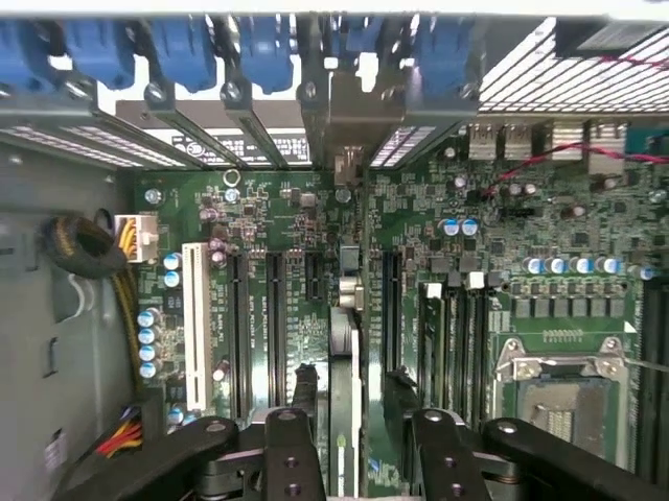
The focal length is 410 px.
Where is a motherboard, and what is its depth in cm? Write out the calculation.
Position in the image: (496, 291)
Edges: (144, 343), (640, 304)
Apparent size = √((640 - 144)² + (343 - 304)²) = 498 px
Real size ≈ 26.8 cm
Depth = focal length · real size / apparent size = 410 · 26.8 / 498 = 22.1 cm
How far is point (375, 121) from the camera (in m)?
0.11
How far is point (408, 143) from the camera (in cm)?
14.7
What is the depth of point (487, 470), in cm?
9.3
